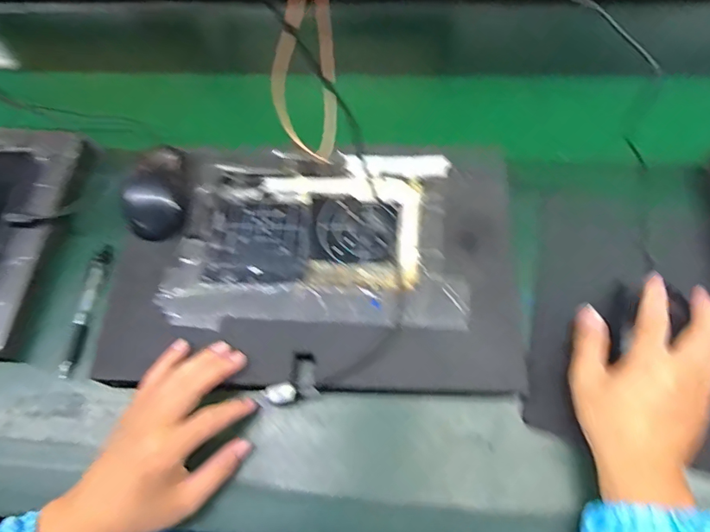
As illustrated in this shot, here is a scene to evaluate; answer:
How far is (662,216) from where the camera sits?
492mm

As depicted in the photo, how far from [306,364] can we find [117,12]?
0.622m

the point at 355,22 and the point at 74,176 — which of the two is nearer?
the point at 74,176

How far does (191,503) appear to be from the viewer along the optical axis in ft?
1.260

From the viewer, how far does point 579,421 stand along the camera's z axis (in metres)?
0.405

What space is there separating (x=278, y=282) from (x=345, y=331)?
0.263 feet

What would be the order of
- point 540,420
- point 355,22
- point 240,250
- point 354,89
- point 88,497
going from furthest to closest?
point 355,22, point 354,89, point 240,250, point 540,420, point 88,497

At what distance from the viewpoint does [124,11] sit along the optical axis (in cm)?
71.8

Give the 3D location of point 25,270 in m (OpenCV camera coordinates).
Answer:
(-0.323, 0.005, 0.480)

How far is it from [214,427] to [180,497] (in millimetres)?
57

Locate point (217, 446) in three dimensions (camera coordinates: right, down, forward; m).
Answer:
(-0.116, 0.152, 0.413)

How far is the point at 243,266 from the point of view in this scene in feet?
1.549

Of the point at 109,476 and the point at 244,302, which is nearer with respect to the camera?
the point at 109,476

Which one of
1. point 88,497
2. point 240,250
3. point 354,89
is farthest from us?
point 354,89

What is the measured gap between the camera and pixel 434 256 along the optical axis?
1.540 feet

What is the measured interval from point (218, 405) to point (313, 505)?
0.408ft

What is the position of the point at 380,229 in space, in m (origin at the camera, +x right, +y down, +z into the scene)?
(0.025, -0.036, 0.481)

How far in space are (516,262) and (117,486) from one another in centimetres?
38.3

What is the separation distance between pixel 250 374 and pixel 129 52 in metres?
0.585

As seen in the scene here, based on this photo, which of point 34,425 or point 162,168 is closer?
point 34,425

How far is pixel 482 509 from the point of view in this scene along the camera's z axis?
41.7 centimetres

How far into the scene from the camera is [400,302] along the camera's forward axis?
0.452m

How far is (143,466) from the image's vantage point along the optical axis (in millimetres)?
365
